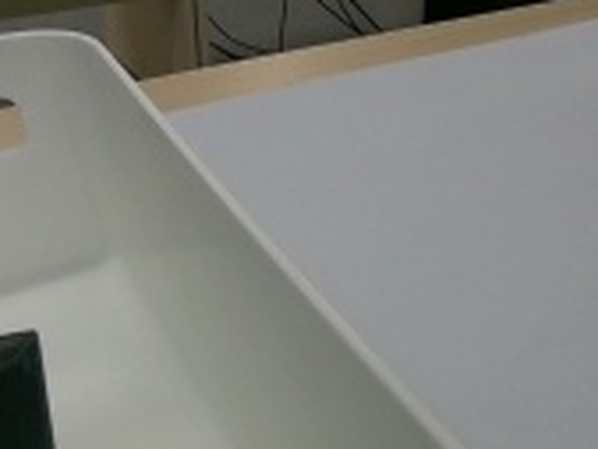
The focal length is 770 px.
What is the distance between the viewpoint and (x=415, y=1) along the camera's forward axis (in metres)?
2.683

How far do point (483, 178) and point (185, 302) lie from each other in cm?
20.5

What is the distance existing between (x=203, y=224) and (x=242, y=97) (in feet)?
0.910

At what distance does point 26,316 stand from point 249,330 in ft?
0.452

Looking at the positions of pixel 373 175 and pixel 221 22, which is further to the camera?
pixel 221 22

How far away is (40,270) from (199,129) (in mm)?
150

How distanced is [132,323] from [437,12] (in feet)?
4.506

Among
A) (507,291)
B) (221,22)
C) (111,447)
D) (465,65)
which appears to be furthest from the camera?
(221,22)

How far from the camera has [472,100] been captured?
1.569ft

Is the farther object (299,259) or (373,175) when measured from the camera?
(373,175)

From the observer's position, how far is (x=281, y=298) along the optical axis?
0.174 metres

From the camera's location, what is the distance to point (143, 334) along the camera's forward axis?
0.292m

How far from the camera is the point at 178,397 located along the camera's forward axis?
0.264 m

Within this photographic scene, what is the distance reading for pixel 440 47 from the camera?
607 mm

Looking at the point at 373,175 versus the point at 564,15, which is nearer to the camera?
the point at 373,175

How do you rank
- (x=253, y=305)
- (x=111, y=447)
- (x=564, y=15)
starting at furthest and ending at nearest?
1. (x=564, y=15)
2. (x=111, y=447)
3. (x=253, y=305)

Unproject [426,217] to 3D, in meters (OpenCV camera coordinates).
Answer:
(0.061, -0.003, 0.365)

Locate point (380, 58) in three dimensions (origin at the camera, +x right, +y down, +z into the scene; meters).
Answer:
(0.062, -0.123, 0.583)

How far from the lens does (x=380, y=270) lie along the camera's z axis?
0.327 metres

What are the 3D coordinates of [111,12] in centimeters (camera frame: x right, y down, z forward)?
(-50.4, -57.4, 221.0)

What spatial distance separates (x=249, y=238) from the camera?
7.14 inches

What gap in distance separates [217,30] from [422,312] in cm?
217.7

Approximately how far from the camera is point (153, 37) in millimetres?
1973
